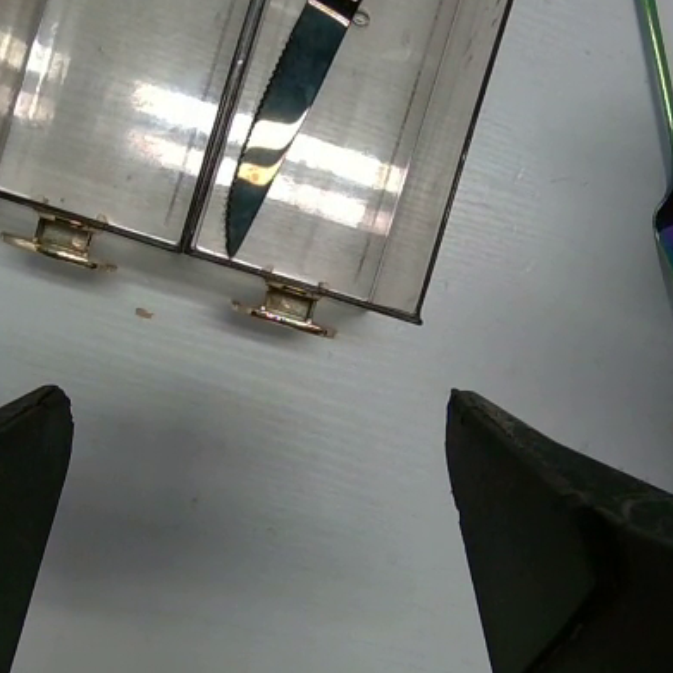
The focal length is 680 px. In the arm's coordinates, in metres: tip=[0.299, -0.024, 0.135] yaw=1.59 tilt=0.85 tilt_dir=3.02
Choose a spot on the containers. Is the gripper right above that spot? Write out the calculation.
Containers: at (86, 81)
Spot straight below the gripper: (220, 355)
Offset right in the picture ≈ -0.051 m
Offset up in the picture ≈ 0.106 m
Picture right, in the arm's axes = (cos(yaw), sin(yaw)) = (cos(1.59), sin(1.59)) = (-0.019, 1.000)
Picture up, in the arm's axes = (-sin(yaw), cos(yaw)) = (-1.000, -0.019)
Move = offset right × picture right + offset up × picture up = -0.051 × (-0.019, 1.000) + 0.106 × (-1.000, -0.019) = (-0.105, -0.053) m
Target = tip + move = (0.299, -0.024) + (-0.105, -0.053) = (0.194, -0.077) m
Distance to move = √((-0.105)² + (-0.053)²) = 0.118 m
Lined up (within 0.02 m)? 0.118 ≥ 0.02, so no
